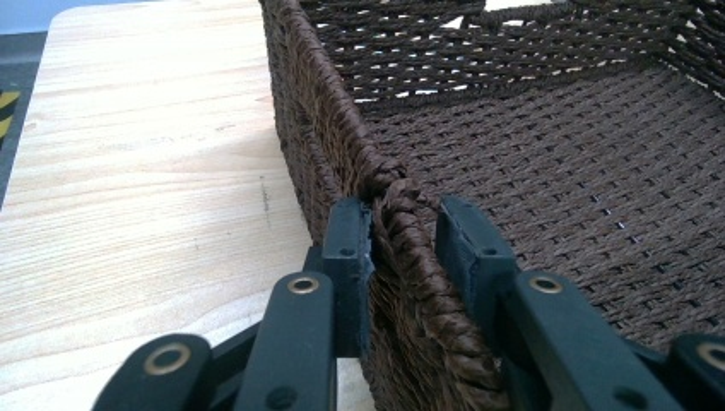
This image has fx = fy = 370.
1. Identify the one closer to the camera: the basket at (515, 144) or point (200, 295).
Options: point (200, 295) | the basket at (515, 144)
point (200, 295)
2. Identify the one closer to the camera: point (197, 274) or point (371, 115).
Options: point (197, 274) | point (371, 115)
point (197, 274)
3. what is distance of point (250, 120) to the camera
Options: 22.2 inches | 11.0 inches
11.0 inches
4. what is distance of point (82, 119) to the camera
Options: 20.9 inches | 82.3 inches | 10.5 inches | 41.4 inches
10.5 inches
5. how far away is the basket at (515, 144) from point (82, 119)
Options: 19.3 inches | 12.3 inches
12.3 inches
